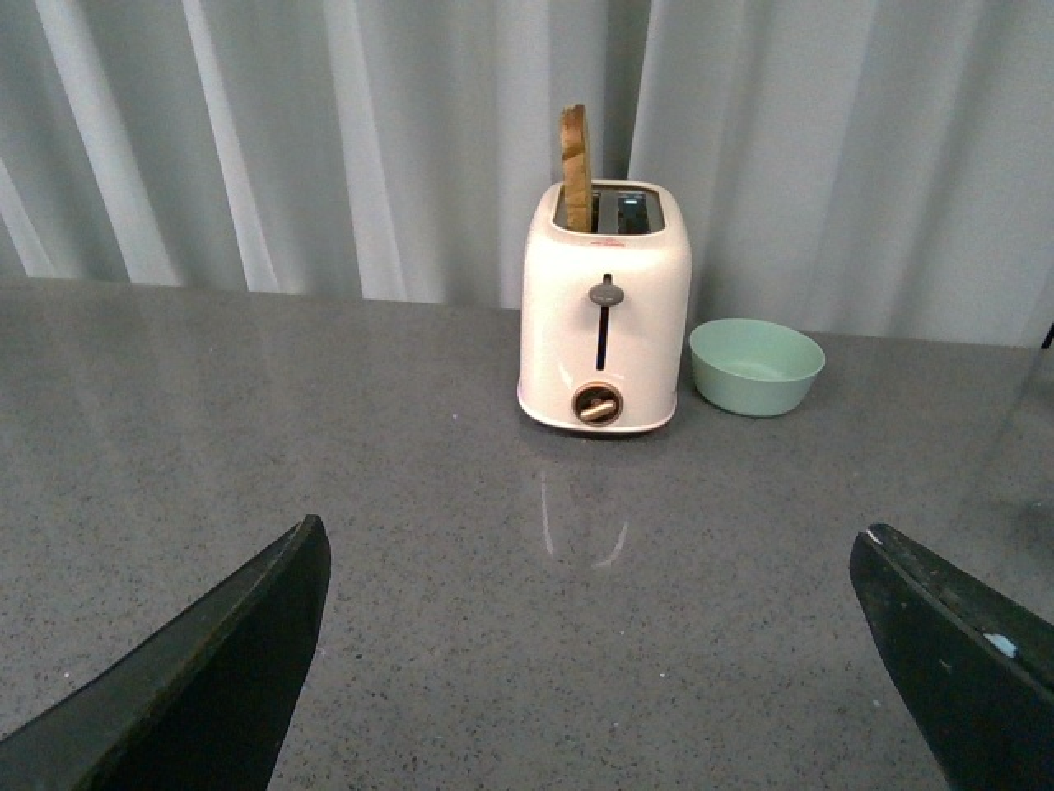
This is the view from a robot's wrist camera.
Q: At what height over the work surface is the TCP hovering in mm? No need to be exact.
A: 241
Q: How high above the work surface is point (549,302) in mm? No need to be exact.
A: 124
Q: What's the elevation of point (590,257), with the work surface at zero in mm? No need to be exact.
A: 159
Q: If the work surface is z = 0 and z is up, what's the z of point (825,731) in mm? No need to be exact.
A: 0
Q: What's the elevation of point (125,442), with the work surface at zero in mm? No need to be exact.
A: 0
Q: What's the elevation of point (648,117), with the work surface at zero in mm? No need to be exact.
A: 222
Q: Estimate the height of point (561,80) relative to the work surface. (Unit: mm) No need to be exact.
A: 252
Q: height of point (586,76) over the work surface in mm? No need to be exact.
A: 255
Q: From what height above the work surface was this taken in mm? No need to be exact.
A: 312
